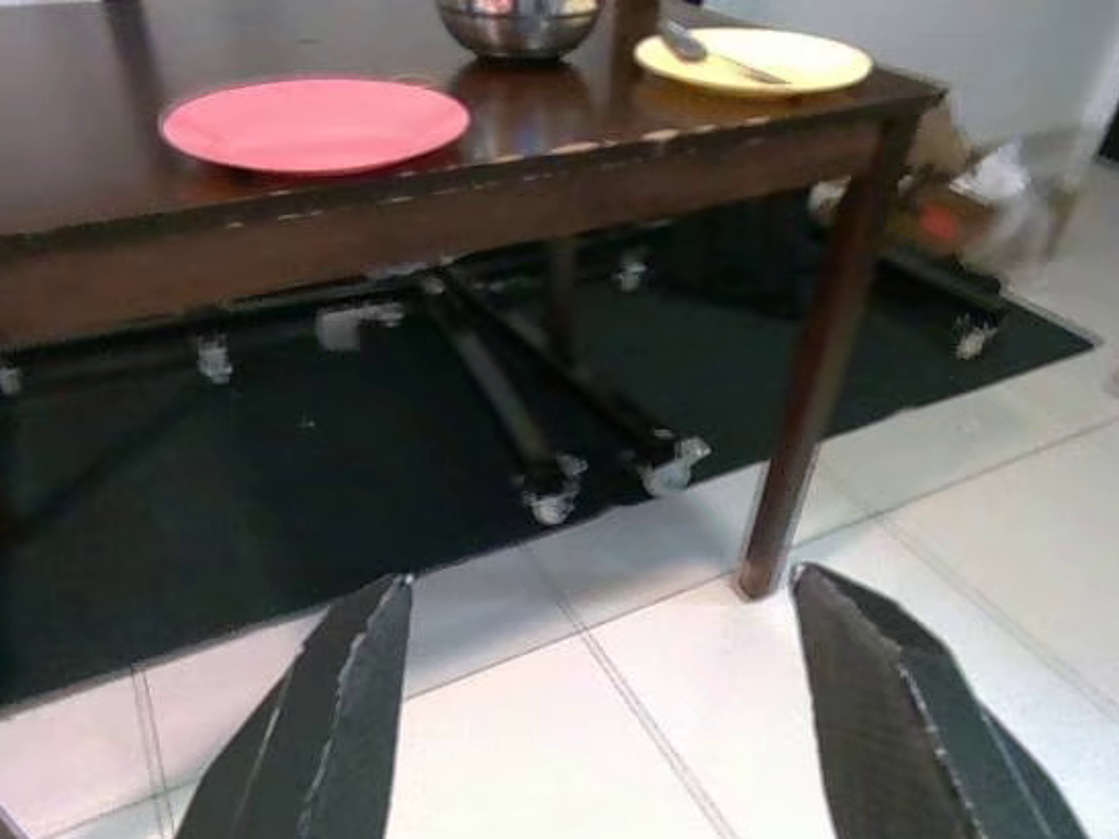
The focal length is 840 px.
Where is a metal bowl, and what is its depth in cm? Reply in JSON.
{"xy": [553, 39], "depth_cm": 71.8}
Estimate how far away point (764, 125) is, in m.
0.640
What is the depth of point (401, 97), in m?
0.610
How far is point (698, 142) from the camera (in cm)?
61.6
